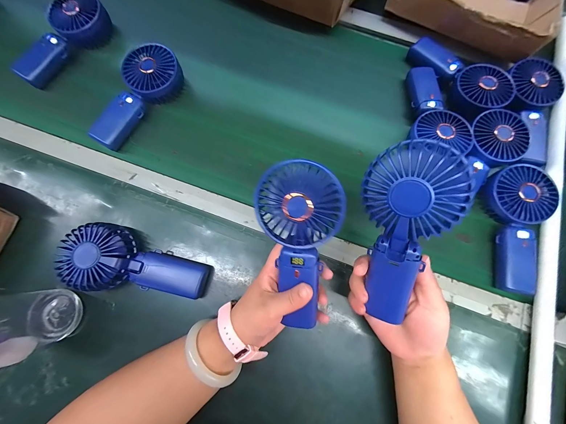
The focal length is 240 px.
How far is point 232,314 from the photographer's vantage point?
272 millimetres

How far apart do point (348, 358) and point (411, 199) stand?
231 millimetres

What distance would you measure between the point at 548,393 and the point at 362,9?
654 mm

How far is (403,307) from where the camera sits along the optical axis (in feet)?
0.79

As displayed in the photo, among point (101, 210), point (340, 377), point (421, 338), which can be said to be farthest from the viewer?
point (101, 210)

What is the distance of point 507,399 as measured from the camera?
12.26 inches

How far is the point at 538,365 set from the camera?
0.30m

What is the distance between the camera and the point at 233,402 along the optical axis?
0.992ft

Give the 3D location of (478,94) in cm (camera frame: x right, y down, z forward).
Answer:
(31.5, -19.0, 38.9)

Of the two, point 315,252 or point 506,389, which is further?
point 506,389

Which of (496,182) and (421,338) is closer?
(421,338)

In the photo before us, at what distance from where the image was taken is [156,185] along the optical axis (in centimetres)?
37.3

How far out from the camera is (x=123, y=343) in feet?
1.04

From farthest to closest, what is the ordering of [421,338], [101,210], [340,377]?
[101,210]
[340,377]
[421,338]

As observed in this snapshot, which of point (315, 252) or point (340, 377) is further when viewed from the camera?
point (340, 377)

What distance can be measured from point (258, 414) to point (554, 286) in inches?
16.61

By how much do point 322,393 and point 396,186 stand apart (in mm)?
276

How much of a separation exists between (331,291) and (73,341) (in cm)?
33.7

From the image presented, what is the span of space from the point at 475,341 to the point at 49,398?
0.54 meters

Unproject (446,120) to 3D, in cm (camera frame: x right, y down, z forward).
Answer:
(25.5, -14.3, 37.6)

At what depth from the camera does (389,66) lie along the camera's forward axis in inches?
18.55

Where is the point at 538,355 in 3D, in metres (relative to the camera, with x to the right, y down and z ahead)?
(0.324, 0.182, 0.306)

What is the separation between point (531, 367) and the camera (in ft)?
1.00
